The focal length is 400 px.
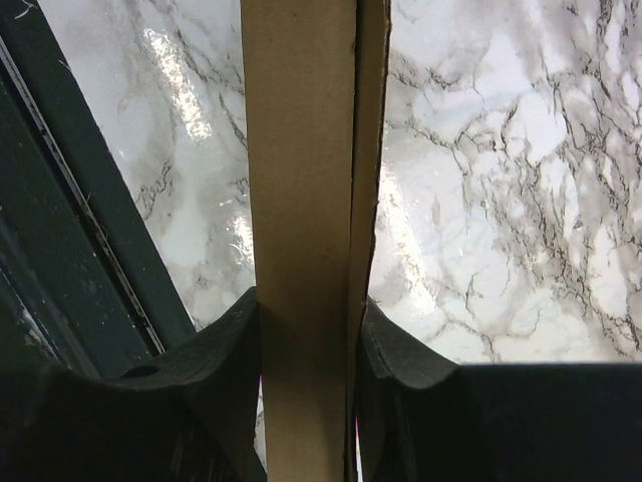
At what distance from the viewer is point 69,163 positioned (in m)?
0.241

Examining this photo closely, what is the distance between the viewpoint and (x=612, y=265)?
27.6cm

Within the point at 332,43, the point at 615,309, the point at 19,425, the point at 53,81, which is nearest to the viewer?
the point at 19,425

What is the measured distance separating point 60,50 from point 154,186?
9.0 centimetres

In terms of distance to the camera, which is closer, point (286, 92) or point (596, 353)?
point (286, 92)

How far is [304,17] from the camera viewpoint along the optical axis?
90 millimetres

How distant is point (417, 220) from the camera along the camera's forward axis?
260 millimetres

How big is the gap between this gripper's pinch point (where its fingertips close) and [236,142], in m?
0.131

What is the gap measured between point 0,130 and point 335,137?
0.240 meters

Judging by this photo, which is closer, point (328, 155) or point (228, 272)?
point (328, 155)

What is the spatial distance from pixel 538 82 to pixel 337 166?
0.201 meters

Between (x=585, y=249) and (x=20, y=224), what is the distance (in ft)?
1.238

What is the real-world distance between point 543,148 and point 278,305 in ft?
0.709

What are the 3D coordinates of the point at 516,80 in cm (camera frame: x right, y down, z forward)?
(11.7, -9.8, 23.6)

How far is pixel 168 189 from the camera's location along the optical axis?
247 millimetres

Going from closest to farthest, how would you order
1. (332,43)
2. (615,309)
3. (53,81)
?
(332,43), (53,81), (615,309)

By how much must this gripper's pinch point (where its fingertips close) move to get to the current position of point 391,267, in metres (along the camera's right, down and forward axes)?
(0.052, -0.003, 0.120)

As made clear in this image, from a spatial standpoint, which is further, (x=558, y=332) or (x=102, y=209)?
(x=558, y=332)

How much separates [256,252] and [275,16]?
61 mm

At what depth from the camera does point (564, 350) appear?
0.972 feet

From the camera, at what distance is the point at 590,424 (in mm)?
30

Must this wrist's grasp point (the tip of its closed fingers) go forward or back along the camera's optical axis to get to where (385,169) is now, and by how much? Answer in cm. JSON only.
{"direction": "forward", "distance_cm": 10.0}

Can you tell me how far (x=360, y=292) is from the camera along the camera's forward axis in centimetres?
11.5

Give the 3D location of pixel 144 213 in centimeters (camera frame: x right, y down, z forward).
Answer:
(-11.4, -1.9, 25.1)

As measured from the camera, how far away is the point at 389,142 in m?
0.244

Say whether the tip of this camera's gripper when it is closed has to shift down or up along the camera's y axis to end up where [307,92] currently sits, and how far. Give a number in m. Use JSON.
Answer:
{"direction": "up", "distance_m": 0.056}

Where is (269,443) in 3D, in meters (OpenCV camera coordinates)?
(-0.019, 0.071, 0.139)
